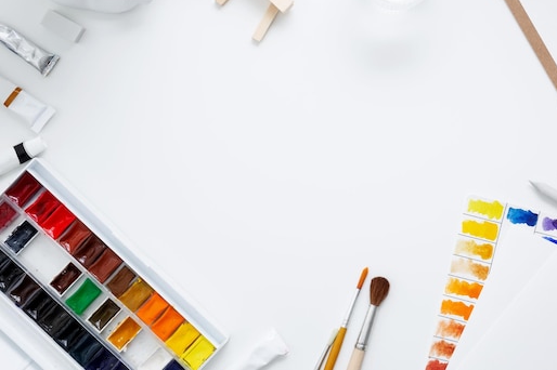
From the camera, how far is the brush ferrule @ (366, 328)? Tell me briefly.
It's 108.6 cm away.

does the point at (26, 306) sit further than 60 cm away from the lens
yes

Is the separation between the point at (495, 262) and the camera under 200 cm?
yes

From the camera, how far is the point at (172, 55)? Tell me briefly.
About 110.9 cm.

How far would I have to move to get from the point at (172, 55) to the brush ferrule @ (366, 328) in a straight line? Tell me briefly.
Approximately 37.4 cm.

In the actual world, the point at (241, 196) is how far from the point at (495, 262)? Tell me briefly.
Close to 29.2 cm.

